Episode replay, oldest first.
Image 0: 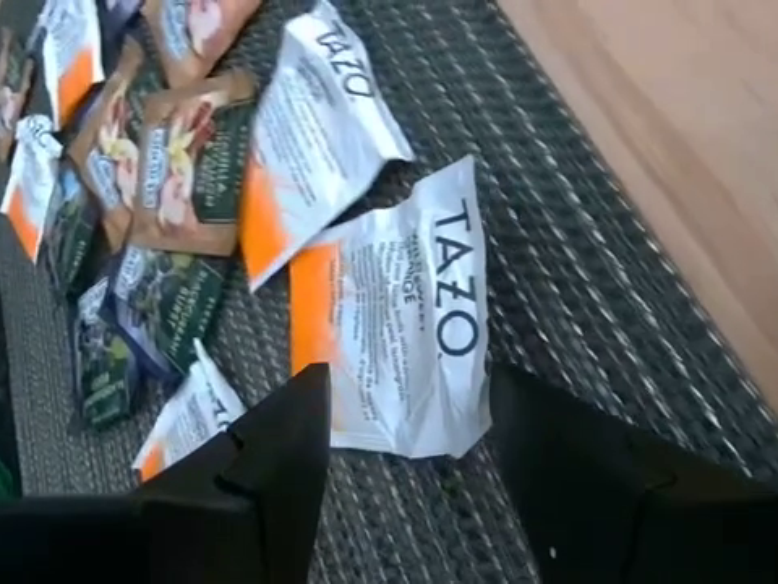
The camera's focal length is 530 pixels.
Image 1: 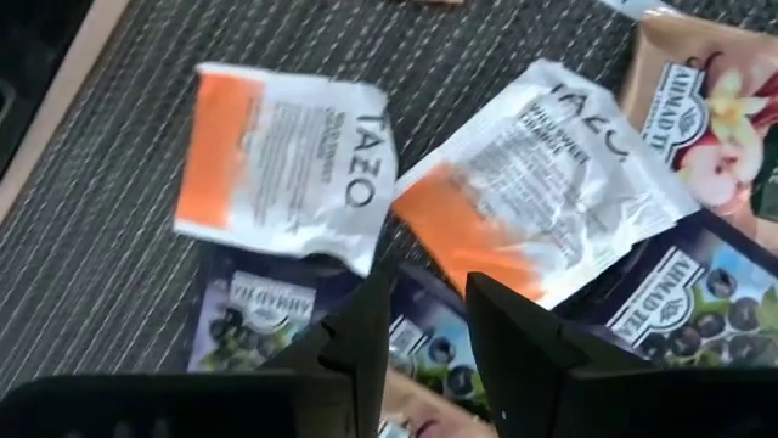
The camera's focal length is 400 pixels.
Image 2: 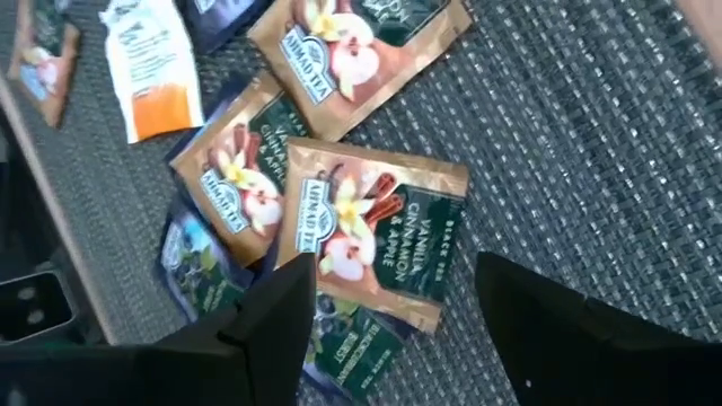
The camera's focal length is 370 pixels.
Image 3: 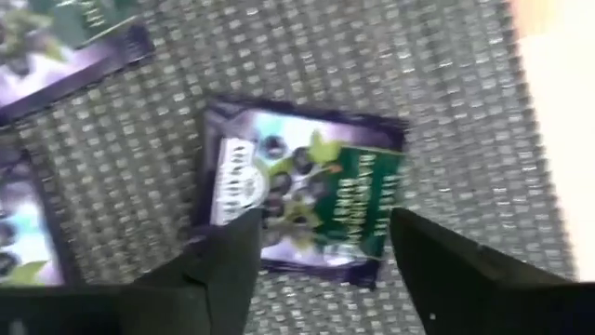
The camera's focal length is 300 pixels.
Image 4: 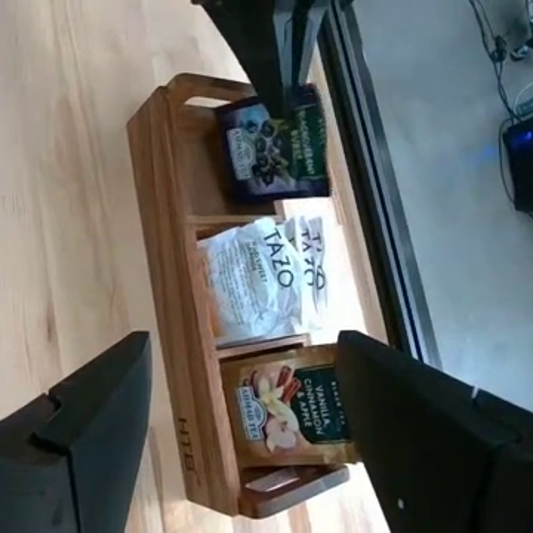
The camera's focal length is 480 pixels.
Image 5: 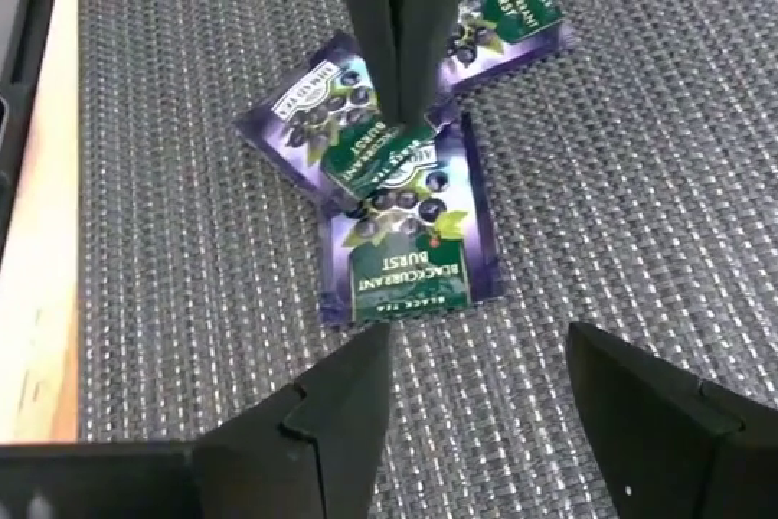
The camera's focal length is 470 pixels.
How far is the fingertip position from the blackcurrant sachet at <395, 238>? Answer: Approximately 8.0 centimeters
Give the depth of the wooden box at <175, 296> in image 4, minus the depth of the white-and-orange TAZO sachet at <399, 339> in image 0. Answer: 14.1 centimeters
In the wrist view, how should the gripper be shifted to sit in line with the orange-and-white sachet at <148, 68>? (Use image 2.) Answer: Left: 13.5 centimeters, up: 5.5 centimeters
